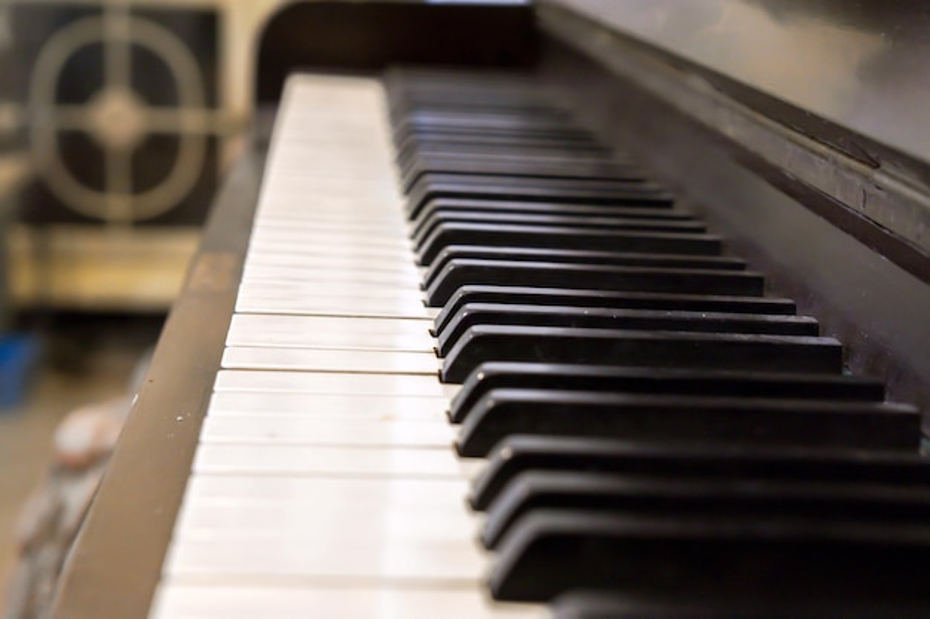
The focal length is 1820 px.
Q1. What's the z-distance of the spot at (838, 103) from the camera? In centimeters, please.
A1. 35.8 cm, roughly.

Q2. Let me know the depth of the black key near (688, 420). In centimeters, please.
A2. About 34.7 cm.

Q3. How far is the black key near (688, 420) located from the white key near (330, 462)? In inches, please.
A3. roughly 2.7 in

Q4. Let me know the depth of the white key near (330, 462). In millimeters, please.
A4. That's 338 mm.

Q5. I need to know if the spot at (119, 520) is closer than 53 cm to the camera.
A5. Yes

